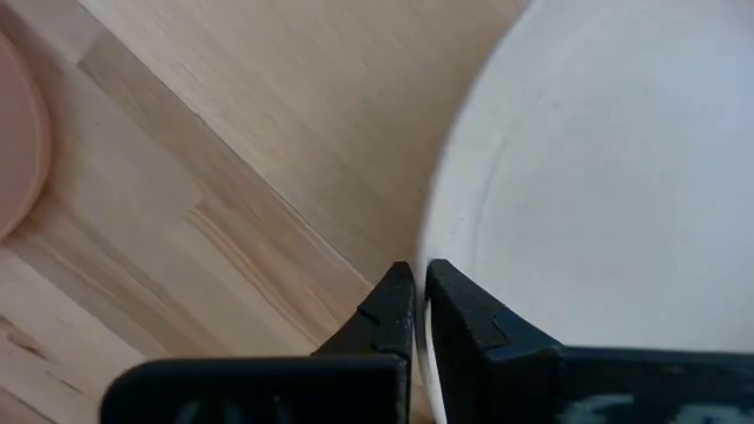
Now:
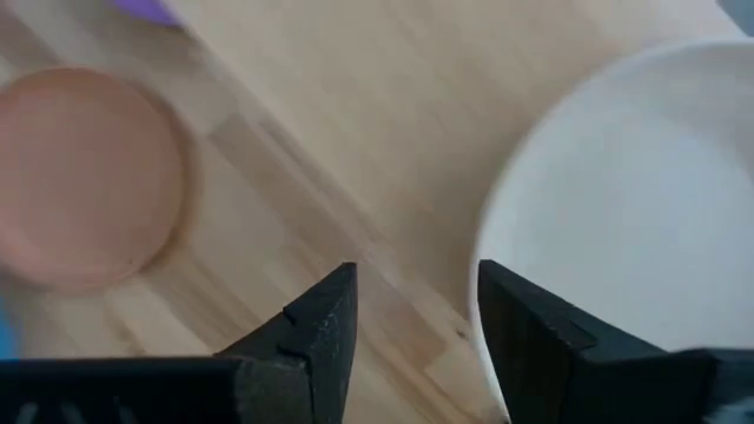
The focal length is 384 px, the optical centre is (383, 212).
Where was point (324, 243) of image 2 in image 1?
[243, 201]
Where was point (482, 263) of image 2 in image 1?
on the gripper
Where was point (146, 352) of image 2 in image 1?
[28, 338]
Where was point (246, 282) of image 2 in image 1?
[149, 250]
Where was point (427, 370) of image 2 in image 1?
hidden
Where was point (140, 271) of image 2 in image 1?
[6, 241]
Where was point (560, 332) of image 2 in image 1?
on the gripper
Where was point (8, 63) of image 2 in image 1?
out of view
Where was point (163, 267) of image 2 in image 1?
[36, 235]
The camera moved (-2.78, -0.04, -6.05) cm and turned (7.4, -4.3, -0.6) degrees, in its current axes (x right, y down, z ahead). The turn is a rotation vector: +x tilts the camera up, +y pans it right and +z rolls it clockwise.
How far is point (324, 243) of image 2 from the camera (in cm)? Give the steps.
Match in image 1: (243, 201)
Lens distortion: small
Corrected for the turn = (243, 201) rotated by (-7.4, 4.3, 0.6) degrees = (274, 249)
Parallax in x = 274 - 324 = -50 px
Pixels from centre = 274 - 383 = -109 px
Depth = (focal length · move right - pixels from centre · move ahead) / parallax = (384 · (-2.78) - (-109) · (-6.05)) / (-50) = (-1067.52 - 659.45) / (-50) = -1726.97 / (-50) = 34.5 cm
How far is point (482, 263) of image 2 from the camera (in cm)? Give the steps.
Match in image 1: it moves with the camera, so can't triangulate
Depth ≈ 10.5 cm
